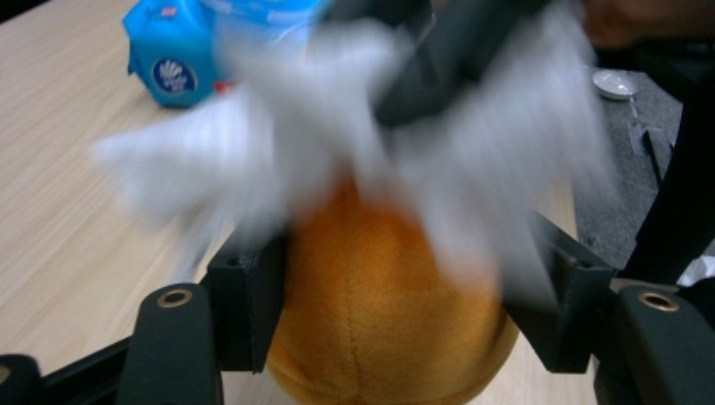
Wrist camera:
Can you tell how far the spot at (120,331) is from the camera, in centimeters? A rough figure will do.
18
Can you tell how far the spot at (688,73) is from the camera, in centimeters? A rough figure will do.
26
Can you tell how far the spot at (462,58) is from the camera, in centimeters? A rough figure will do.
7
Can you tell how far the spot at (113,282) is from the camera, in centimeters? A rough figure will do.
20
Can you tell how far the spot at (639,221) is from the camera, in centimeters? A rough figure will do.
102
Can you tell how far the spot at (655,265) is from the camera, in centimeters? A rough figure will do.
41
